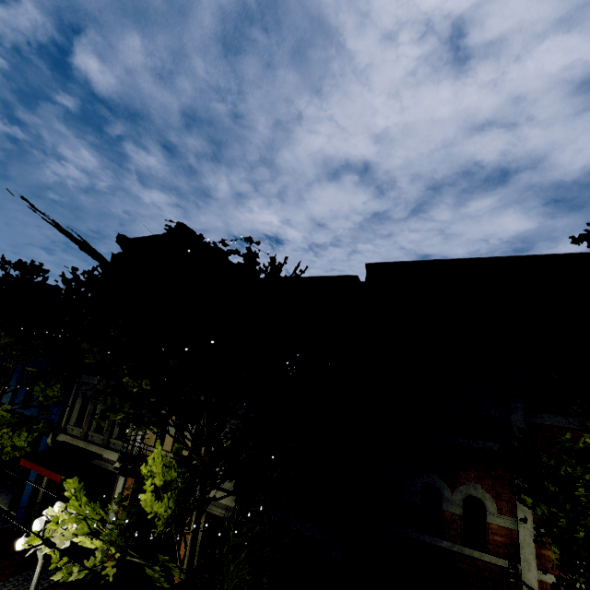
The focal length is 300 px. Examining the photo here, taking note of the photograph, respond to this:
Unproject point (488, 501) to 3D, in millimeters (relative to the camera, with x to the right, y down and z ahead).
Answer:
(4869, 5195, 7438)

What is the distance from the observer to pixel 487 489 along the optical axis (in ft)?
24.7

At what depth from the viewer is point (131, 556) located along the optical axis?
20.1ft

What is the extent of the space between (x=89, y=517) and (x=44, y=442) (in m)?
12.2

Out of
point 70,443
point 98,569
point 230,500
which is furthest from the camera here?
point 70,443

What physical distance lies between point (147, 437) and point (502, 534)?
12.5m

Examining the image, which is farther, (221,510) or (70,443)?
(70,443)

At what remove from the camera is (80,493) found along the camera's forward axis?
5715 mm

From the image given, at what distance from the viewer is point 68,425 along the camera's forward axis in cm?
1459

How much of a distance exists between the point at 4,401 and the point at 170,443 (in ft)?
41.3

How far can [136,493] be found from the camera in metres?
11.7

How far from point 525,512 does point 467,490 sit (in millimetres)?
1176

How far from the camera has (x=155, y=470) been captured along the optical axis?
321 inches

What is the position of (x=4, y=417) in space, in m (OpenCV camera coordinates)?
(-11.18, 4.69, 11.34)

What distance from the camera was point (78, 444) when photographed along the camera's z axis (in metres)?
13.4

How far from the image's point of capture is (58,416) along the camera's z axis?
14.6m

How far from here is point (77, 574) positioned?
5641 mm

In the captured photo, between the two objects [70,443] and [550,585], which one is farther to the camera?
[70,443]

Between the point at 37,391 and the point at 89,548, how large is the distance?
671cm

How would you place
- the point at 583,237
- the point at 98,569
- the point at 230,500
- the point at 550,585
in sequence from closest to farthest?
the point at 583,237
the point at 550,585
the point at 230,500
the point at 98,569

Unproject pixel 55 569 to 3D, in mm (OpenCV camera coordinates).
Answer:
(-8667, 9936, 10688)

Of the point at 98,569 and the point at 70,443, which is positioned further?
the point at 70,443

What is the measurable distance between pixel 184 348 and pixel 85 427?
12218mm
